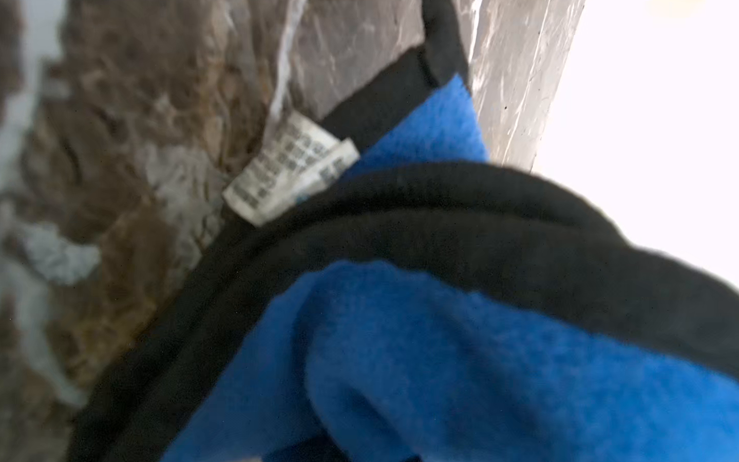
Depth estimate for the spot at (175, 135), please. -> Around 0.065 metres.
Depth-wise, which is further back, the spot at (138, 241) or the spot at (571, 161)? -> The farther one is the spot at (571, 161).
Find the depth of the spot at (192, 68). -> Looks like 0.063 metres.
